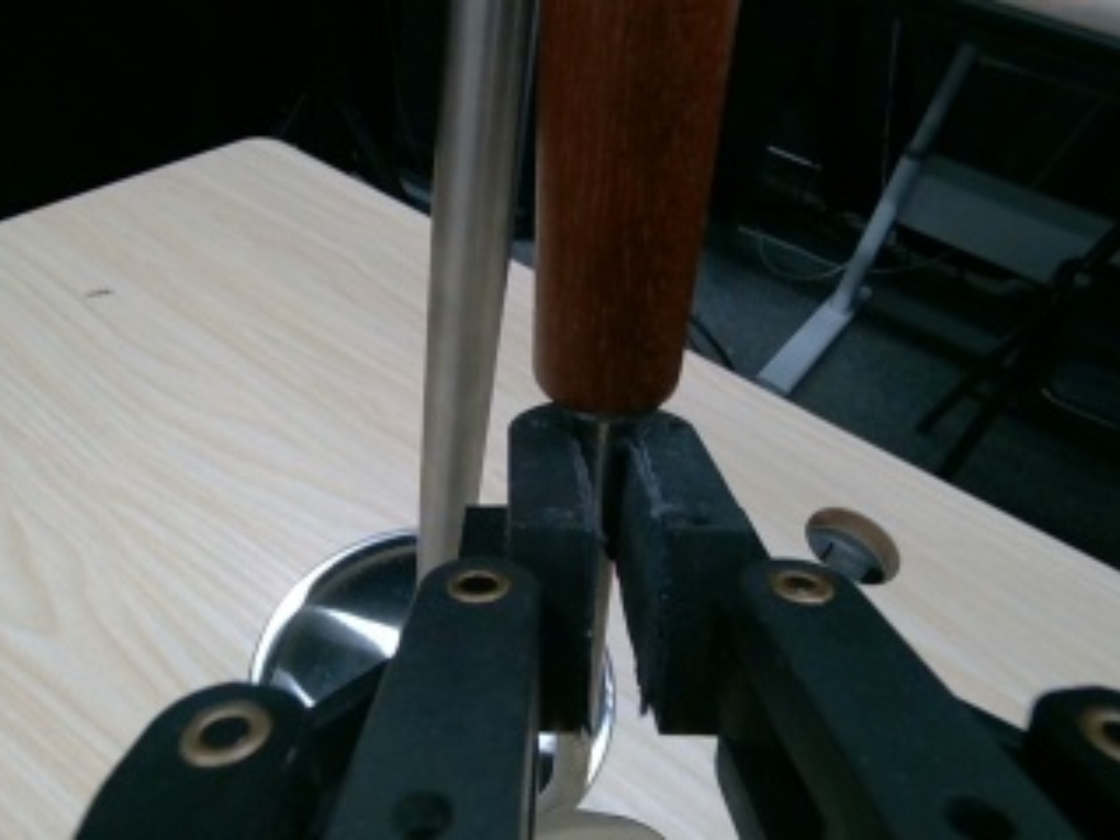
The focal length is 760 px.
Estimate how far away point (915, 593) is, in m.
0.38
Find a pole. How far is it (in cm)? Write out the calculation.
Position in the image: (474, 264)
Edges: (427, 286), (503, 292)
Size in the image = sqrt((503 - 427)^2 + (292 - 286)^2) = 76 px
Physical size ≈ 1.8 cm
Depth = focal length * physical size / size in the image = 760 * 1.8 / 76 = 18.0 cm
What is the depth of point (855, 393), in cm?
157.5
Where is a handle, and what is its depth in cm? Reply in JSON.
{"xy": [628, 194], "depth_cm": 8.1}
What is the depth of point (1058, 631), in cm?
37.5
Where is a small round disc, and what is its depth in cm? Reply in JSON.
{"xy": [341, 621], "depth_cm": 32.4}
